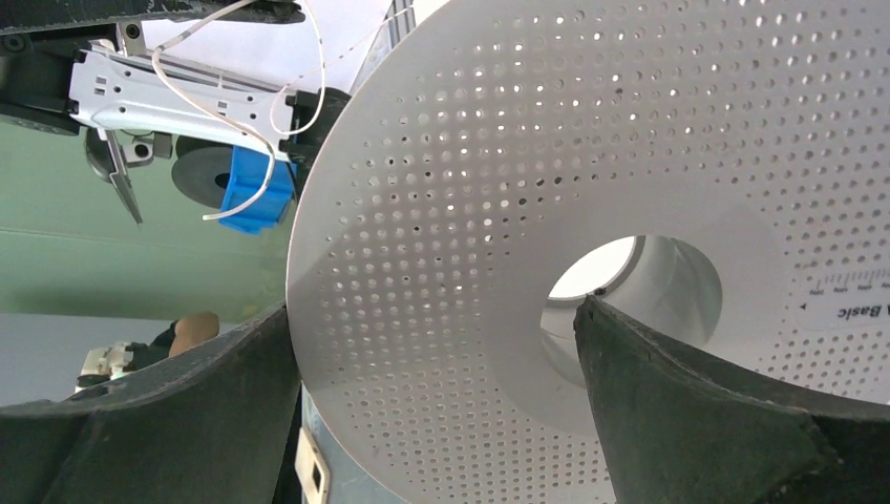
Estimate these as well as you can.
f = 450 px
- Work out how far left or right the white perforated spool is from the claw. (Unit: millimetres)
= right: 28
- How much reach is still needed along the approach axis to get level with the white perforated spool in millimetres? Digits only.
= 8
